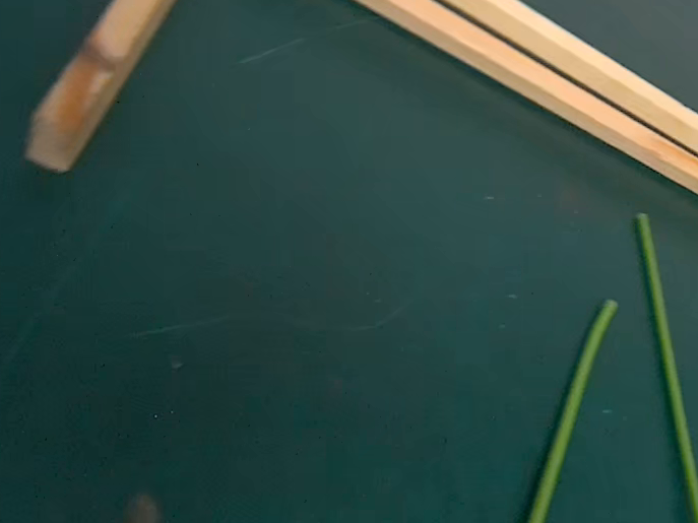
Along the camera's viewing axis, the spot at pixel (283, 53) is 29 cm out.
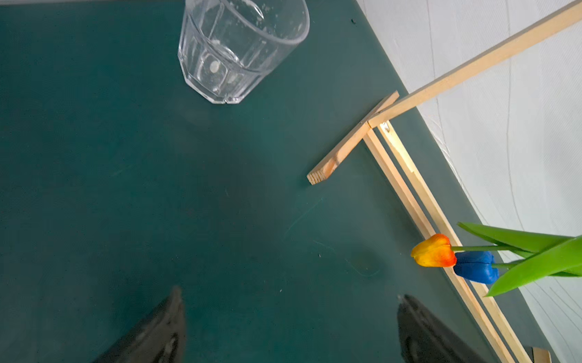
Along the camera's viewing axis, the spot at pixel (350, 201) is 28 cm out.
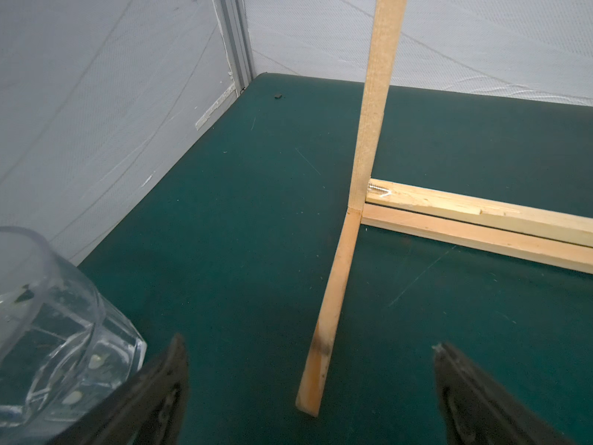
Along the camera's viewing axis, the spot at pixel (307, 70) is 41 cm out.
